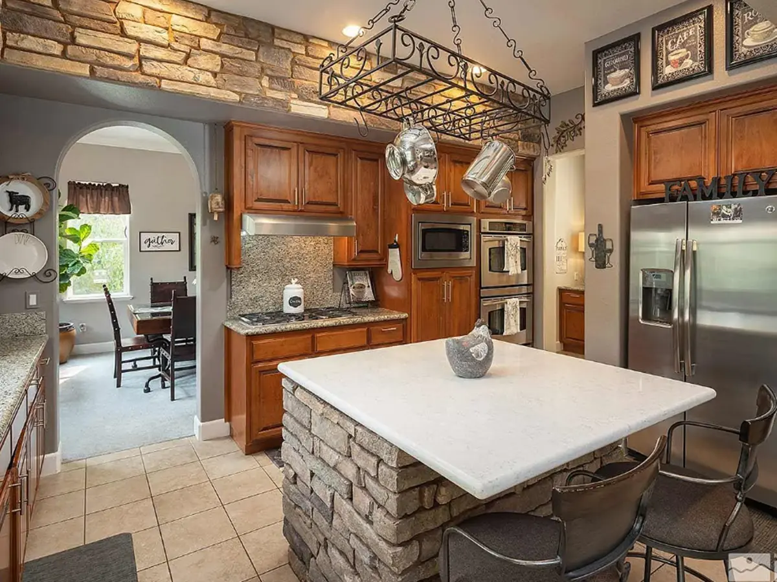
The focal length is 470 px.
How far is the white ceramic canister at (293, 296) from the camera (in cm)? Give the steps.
Edges: (293, 278), (293, 314)
True span ≈ 28.9 cm
Span in the image = 314 − 278 = 36 px
Depth = focal length × true span ÷ span in the image = 470 × 28.9 ÷ 36 = 377.3 cm
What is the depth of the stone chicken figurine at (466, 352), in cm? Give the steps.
Edges: (477, 319), (477, 378)
True span ≈ 23.9 cm
Span in the image = 378 − 319 = 59 px
Depth = focal length × true span ÷ span in the image = 470 × 23.9 ÷ 59 = 190.4 cm
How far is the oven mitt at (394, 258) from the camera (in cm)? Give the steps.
Edges: (395, 234), (399, 281)
True span ≈ 40.7 cm
Span in the image = √((399 − 395)² + (281 − 234)²) = 47 px
Depth = focal length × true span ÷ span in the image = 470 × 40.7 ÷ 47 = 407.0 cm
